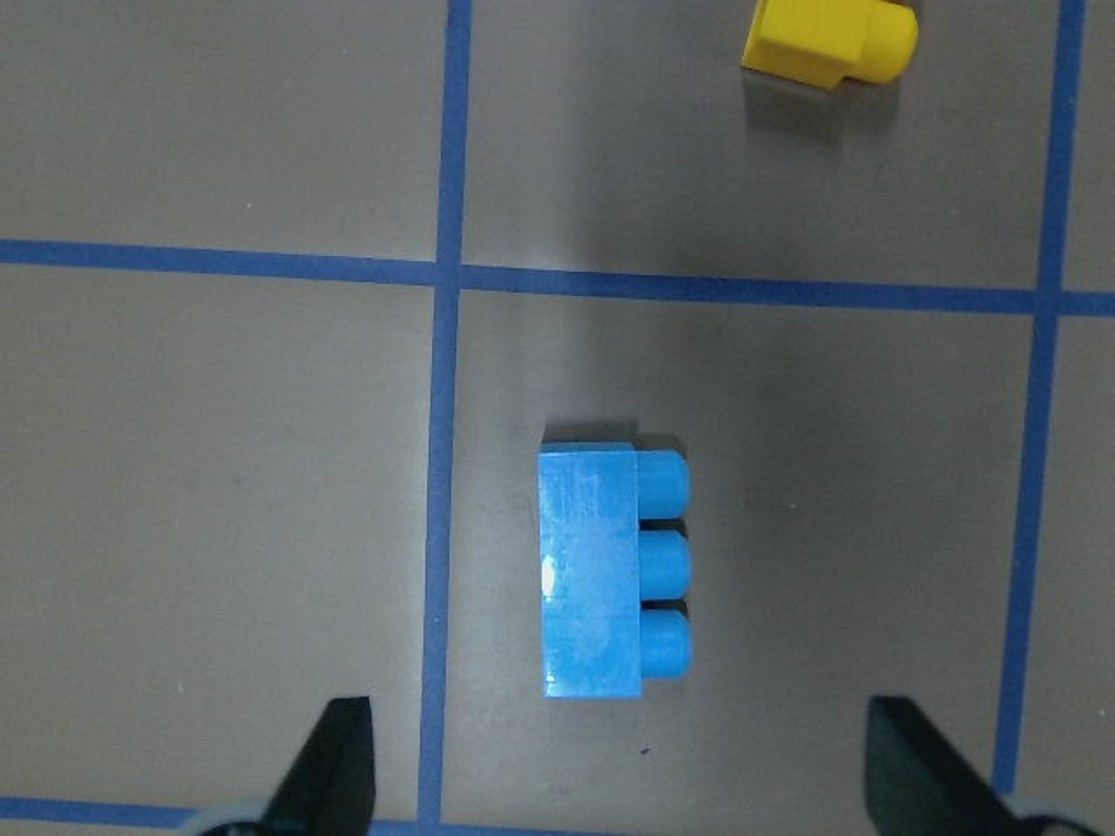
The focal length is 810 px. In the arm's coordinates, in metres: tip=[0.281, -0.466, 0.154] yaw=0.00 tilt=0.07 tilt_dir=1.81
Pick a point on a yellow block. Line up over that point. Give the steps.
Yellow block: pixel (814, 42)
Spot straight below the gripper: (605, 557)
Offset right in the image ≈ 0.077 m
Offset up in the image ≈ 0.183 m
Image right, in the arm's axes = (cos(yaw), sin(yaw)) = (cos(0.00), sin(0.00)) = (1.000, 0.000)
Image up, in the arm's axes = (-sin(yaw), cos(yaw)) = (0.000, 1.000)
Move = offset right · image right + offset up · image up = 0.077 · (1.000, 0.000) + 0.183 · (0.000, 1.000) = (0.077, 0.183) m
New position = tip + move = (0.281, -0.466) + (0.077, 0.183) = (0.358, -0.283) m
Length of the move = √(0.077² + 0.183²) = 0.199 m
Already lined up (within 0.02 m)? 0.199 ≥ 0.02, so no
